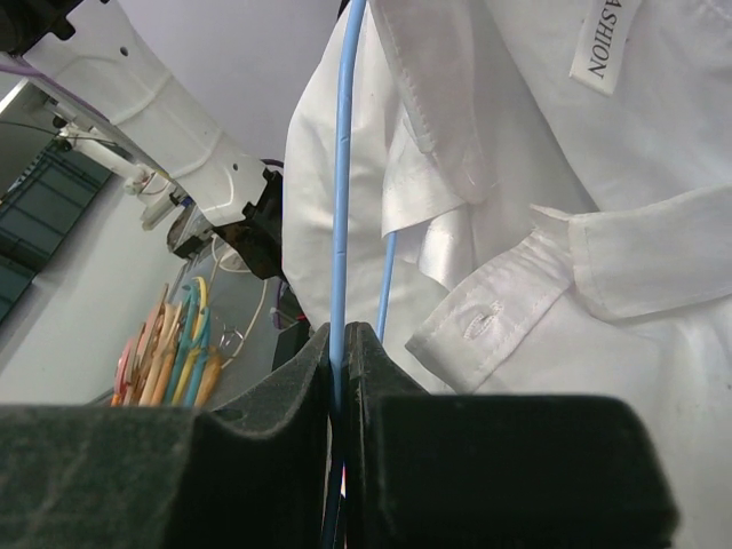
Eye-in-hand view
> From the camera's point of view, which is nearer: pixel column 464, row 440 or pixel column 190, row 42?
pixel column 464, row 440
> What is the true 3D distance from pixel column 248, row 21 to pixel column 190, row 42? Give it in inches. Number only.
3.8
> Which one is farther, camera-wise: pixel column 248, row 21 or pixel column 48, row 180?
pixel column 48, row 180
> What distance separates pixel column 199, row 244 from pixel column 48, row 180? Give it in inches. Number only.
69.5
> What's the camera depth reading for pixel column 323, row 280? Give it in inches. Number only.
10.1
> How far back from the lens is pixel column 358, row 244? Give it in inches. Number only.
9.2
